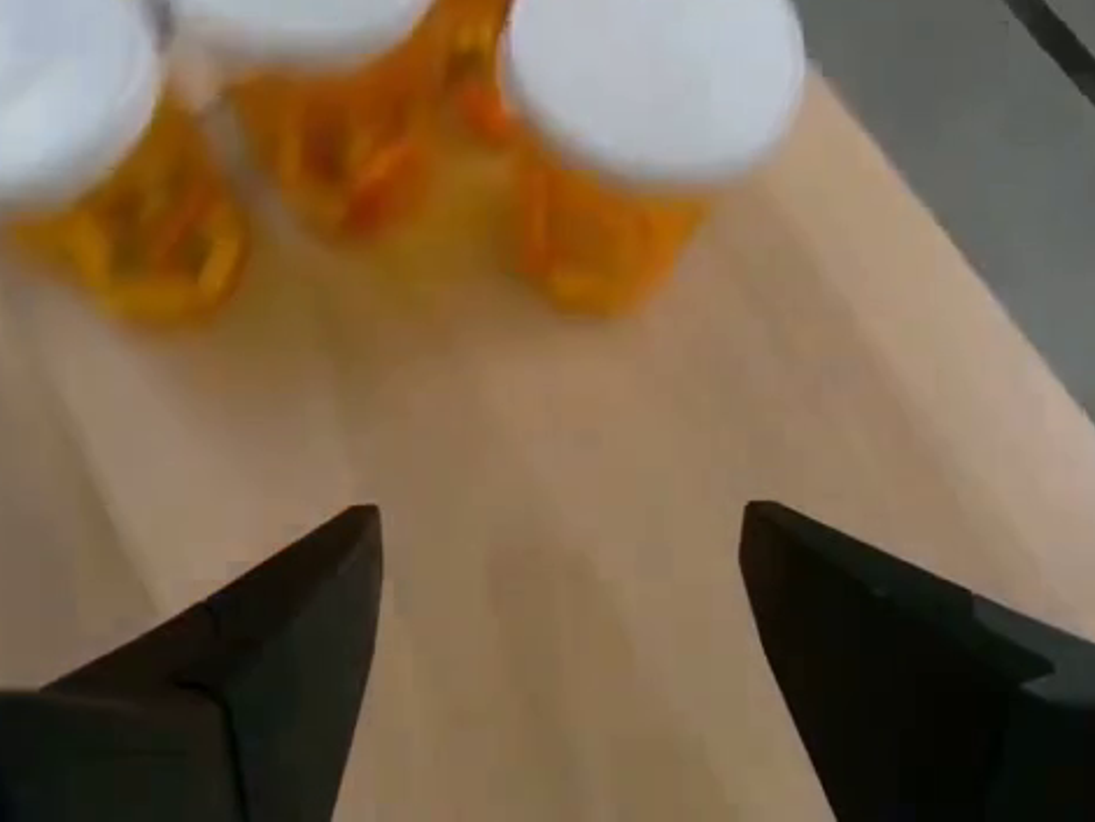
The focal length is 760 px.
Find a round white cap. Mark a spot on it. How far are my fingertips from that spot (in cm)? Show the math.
Where the fingertips would meet: at (578, 532), depth ~ 10.9 cm
Round white cap: at (297, 26), depth ~ 10.9 cm
Ahead = object depth - fingertip depth = 10.9 - 10.9 = 0.0 cm
Right of the fingertips ~ -4.0 cm
Down from the fingertips ~ -7.3 cm
Straight-line distance = sqrt(ahead**2 + right**2 + down**2) = sqrt(0.0**2 + (-4.0)**2 + (-7.3)**2) = 8.3 cm
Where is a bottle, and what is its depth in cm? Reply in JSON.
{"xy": [655, 73], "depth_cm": 10.9}
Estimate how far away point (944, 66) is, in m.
1.374
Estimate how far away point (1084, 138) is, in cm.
135.6
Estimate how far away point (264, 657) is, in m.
0.064
